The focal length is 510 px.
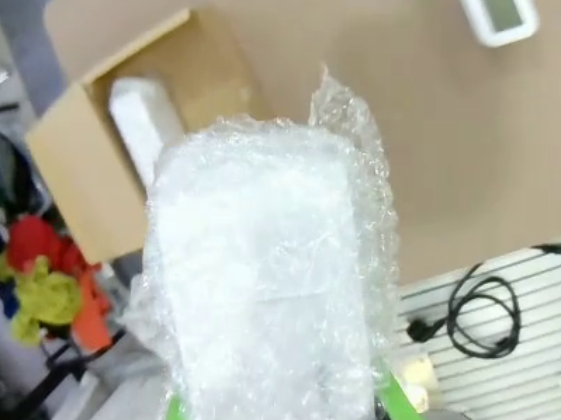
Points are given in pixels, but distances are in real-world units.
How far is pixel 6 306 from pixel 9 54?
3.236 ft

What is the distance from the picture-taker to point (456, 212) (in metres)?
0.642

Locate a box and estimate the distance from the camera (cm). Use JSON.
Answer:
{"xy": [75, 156], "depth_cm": 68.3}

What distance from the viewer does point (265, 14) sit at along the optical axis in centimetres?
62.8

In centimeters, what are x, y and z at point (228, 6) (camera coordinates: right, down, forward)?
(-6.8, -26.8, 63.5)

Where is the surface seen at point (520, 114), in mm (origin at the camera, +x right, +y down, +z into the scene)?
(299, -122, 584)

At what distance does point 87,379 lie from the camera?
2067 mm

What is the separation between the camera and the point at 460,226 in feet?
2.119

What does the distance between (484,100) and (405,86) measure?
0.100 metres

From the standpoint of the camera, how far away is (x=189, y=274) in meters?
0.115

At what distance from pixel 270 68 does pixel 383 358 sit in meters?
0.571

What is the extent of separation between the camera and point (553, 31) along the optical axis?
21.32 inches

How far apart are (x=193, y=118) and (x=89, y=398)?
5.601 feet

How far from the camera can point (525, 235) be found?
0.626 metres

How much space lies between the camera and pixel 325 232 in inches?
4.56

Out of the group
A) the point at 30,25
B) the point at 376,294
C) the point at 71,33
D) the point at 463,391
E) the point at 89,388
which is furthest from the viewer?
the point at 89,388

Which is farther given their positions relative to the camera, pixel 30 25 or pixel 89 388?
pixel 89 388

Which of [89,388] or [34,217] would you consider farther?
[89,388]
